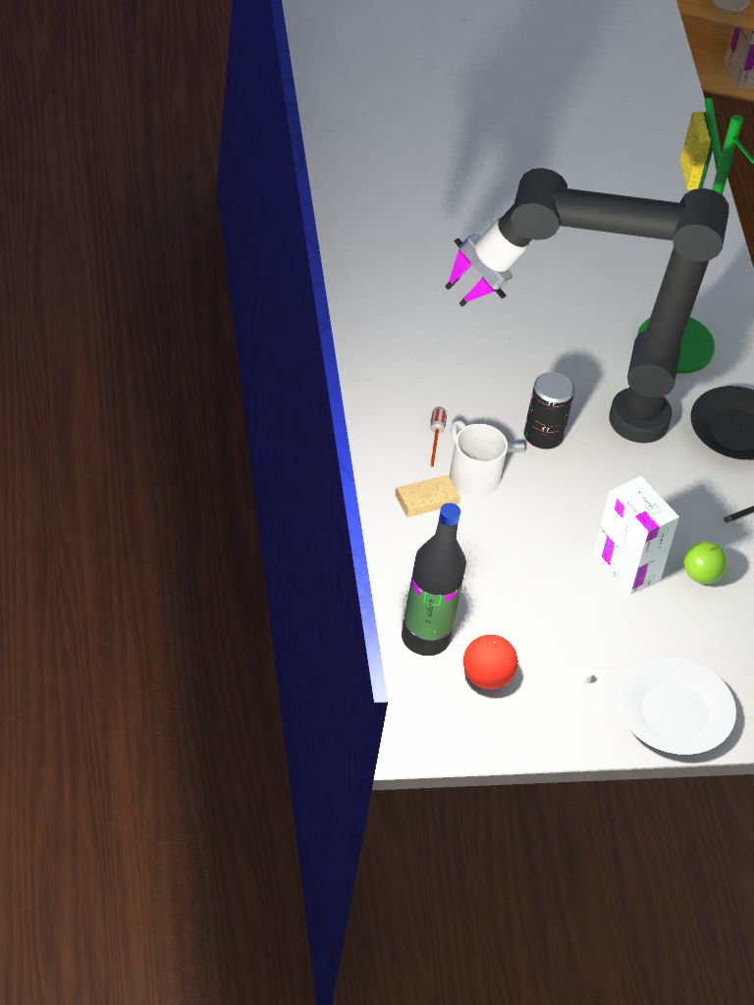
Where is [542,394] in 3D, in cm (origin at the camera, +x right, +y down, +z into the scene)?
(26.4, -17.3, 444.3)

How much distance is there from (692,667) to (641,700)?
0.332 feet

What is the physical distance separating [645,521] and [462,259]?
0.527 meters

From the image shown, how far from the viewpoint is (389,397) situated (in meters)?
4.568

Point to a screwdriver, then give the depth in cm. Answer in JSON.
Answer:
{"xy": [437, 428], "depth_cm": 451.5}

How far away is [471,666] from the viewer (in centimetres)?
416.3

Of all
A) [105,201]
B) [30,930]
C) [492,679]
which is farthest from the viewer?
[105,201]

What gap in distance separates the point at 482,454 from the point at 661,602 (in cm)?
38.5

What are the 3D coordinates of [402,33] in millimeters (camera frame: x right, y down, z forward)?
(46, -869, 5159)

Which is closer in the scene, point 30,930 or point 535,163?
point 30,930

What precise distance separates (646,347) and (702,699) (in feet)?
1.921

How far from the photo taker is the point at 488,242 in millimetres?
4359

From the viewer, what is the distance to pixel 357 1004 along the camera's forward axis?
4.605 m

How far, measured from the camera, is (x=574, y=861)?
15.853 ft

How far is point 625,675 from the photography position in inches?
166.45

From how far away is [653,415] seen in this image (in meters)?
4.543

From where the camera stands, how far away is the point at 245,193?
17.393ft
